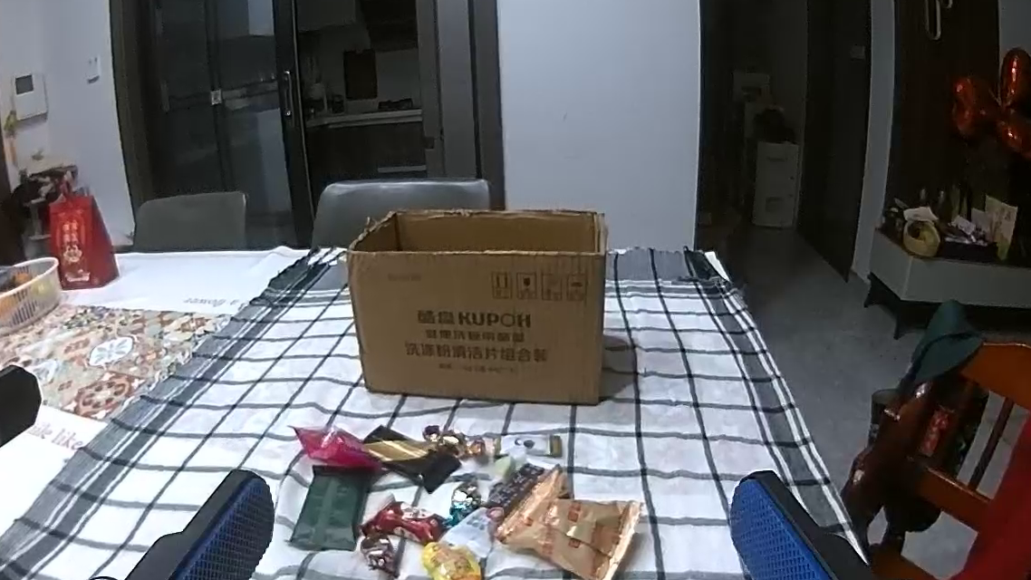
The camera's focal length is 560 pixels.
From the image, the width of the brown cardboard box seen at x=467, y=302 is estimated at 227 millimeters.
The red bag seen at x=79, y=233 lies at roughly 879 millimeters from the camera.
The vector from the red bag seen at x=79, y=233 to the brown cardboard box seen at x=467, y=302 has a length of 920 millimeters.
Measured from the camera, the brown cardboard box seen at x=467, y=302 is 489 millimeters away.
